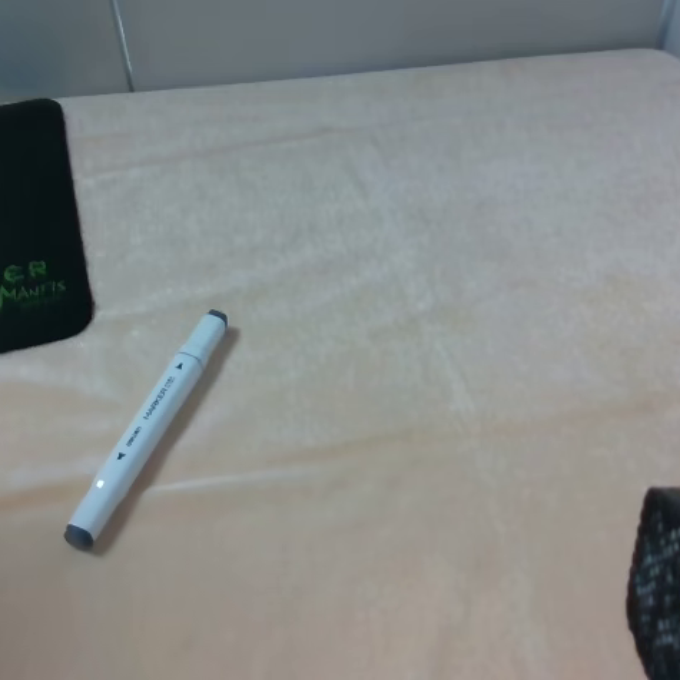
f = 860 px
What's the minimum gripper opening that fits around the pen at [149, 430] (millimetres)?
Best guess: 17 millimetres.
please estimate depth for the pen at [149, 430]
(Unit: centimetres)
42.5 centimetres, roughly.
